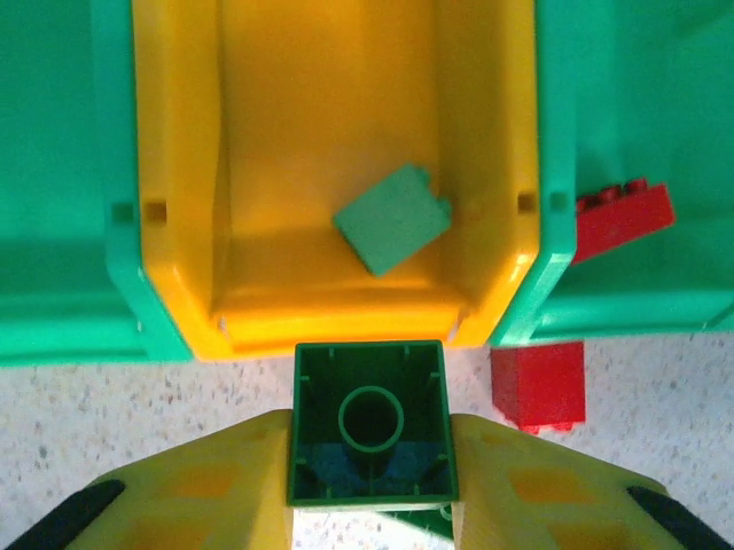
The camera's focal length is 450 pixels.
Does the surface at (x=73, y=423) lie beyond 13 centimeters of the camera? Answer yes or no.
Yes
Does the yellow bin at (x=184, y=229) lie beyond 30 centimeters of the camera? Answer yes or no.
No
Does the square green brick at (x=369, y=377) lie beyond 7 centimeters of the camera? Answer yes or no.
Yes
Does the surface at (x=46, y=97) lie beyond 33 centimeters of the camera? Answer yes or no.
No
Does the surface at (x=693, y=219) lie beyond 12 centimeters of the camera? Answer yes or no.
Yes
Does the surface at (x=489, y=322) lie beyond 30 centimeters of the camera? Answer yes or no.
No
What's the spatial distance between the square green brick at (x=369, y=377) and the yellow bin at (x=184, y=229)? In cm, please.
7.8 centimeters
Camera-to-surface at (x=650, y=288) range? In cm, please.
18.7 centimeters
